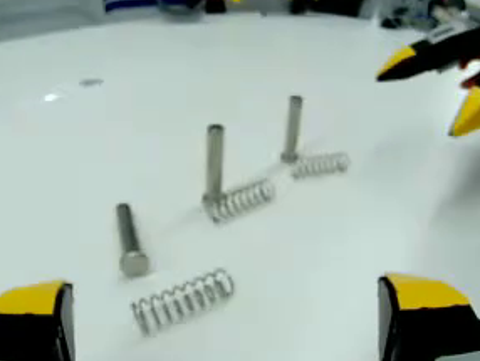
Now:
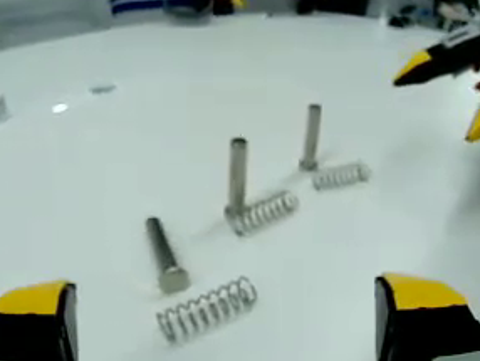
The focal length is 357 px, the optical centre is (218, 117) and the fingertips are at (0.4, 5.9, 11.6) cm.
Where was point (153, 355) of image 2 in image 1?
[127, 345]
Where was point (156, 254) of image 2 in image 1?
[124, 239]
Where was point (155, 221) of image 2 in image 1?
[126, 207]
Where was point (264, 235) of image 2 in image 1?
[241, 223]
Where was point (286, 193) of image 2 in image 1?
[264, 182]
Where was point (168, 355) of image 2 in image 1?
[143, 345]
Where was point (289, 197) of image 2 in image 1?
[267, 186]
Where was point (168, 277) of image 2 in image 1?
[130, 261]
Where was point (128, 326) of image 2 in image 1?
[106, 319]
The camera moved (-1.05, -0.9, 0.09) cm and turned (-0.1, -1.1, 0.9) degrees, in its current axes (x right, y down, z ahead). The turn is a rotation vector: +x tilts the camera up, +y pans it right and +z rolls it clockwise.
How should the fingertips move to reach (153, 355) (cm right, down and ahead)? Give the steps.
Match in image 1: (127, 345)
Lens distortion: too large to triangulate
Depth ≈ 14.2 cm
Right of the camera ≈ -3.1 cm
Down from the camera ≈ 11.4 cm
Offset = (right, down, depth) − fingertips = (-3.1, 11.4, 14.2) − (0.4, 5.9, 11.6) = (-3.5, 5.5, 2.6) cm
Between the fingers? no
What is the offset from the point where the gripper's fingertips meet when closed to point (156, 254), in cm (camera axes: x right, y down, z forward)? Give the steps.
Match in image 1: (124, 239)
Lens distortion: too large to triangulate
Depth ≈ 19.5 cm
Right of the camera ≈ -3.6 cm
Down from the camera ≈ 7.9 cm
Offset = (right, down, depth) − fingertips = (-3.6, 7.9, 19.5) − (0.4, 5.9, 11.6) = (-4.0, 2.0, 7.9) cm
Between the fingers? no
